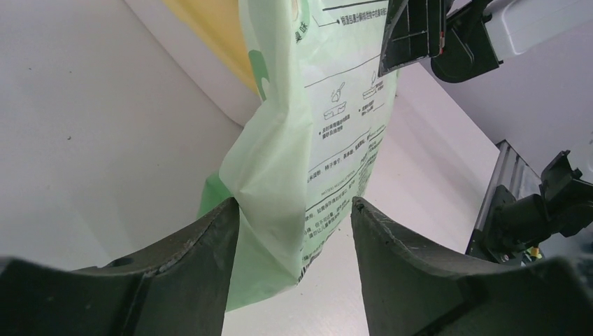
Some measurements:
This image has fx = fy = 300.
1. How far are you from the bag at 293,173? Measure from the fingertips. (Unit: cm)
It measures 3.3 cm.
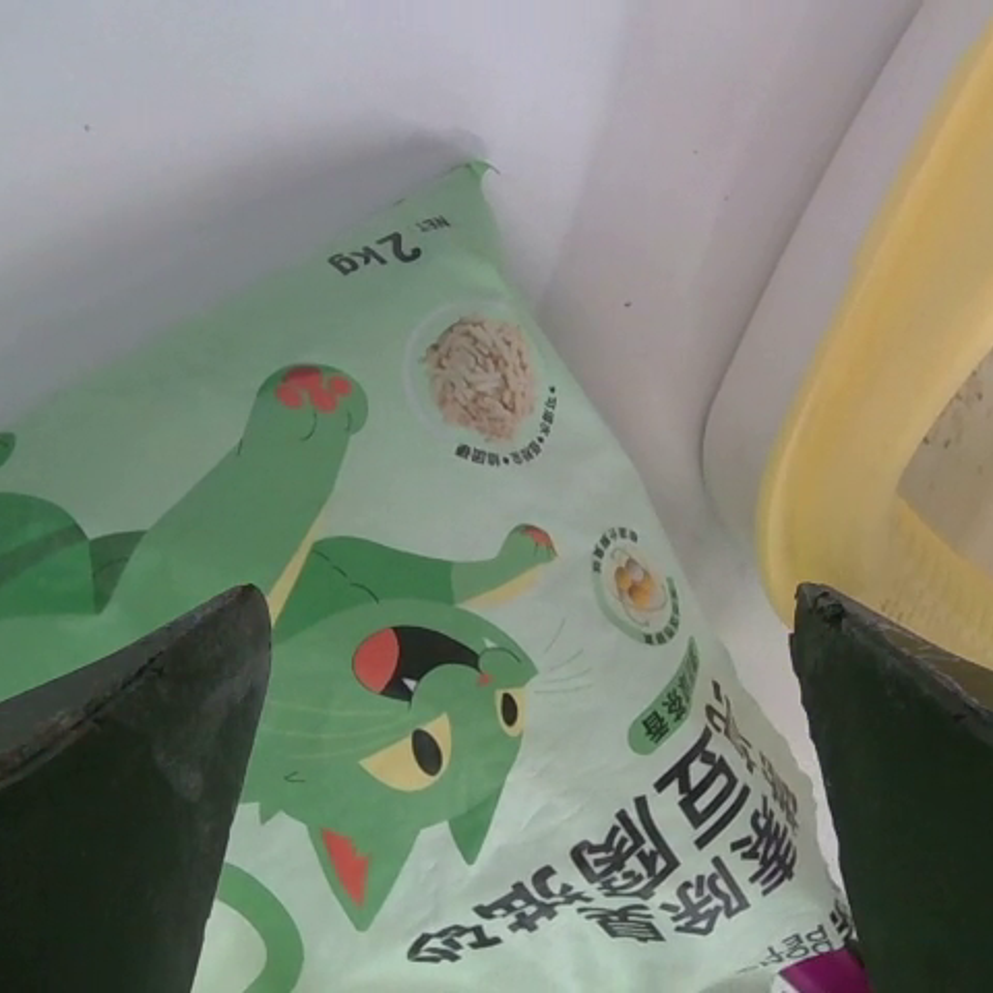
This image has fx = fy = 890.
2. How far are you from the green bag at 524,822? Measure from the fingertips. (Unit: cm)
It measures 11.4 cm.
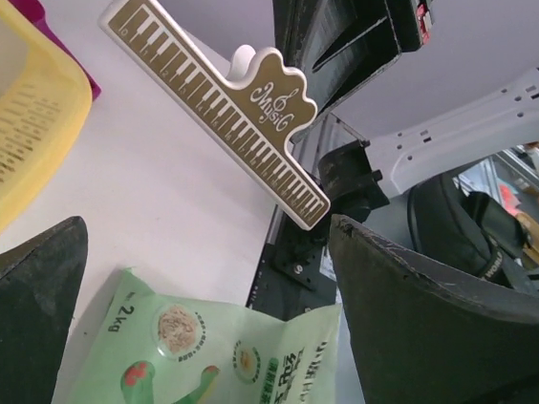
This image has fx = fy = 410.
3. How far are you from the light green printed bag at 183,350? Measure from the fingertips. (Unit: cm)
It measures 23.5 cm.
